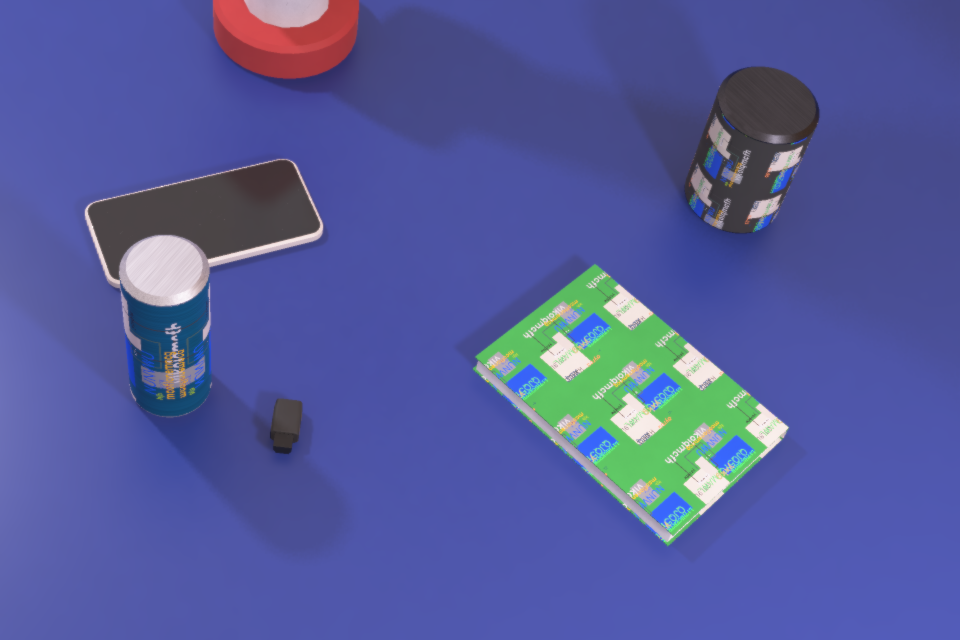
Would the can located at (x=167, y=324) make it through a 80 millimetres-wide passage?

yes

What's the distance between the can located at (x=167, y=324) and the book located at (x=630, y=402)? Give it in mm. Just the number.

320

Of the two, the can located at (x=167, y=324) and the phone, which is closest to the camera?

can

Depth reading at the plug? Give it in mm. Just the number.

1030

